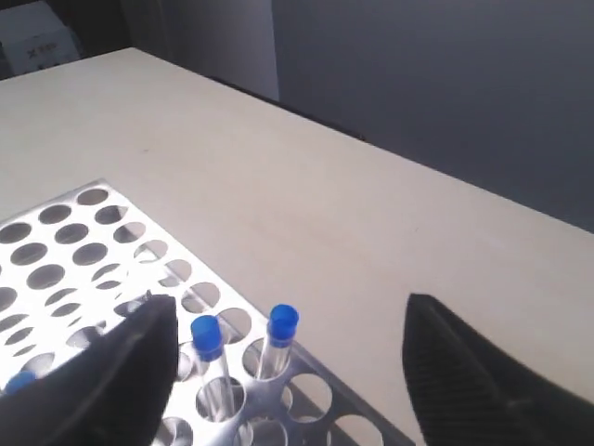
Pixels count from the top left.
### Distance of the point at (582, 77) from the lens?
~61.1 cm

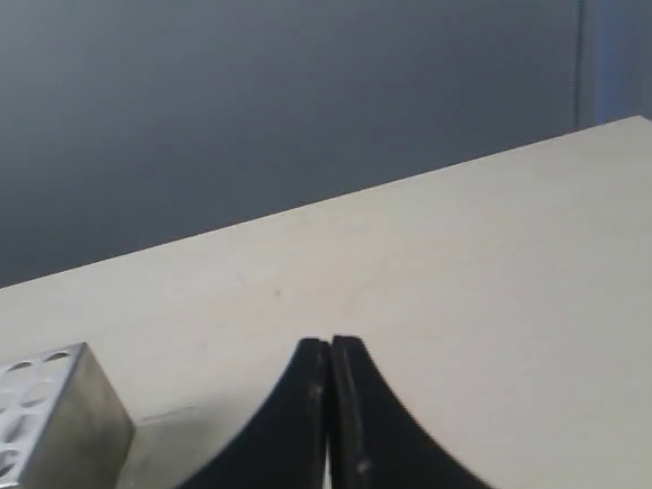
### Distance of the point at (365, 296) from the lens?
~50.0 cm

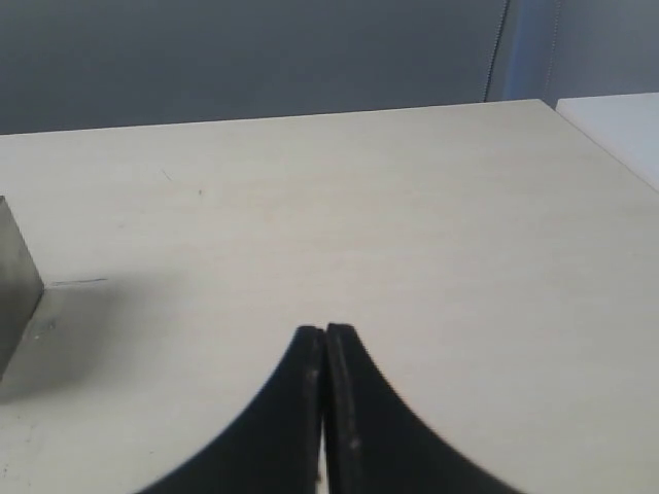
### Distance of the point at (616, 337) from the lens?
~35.5 cm

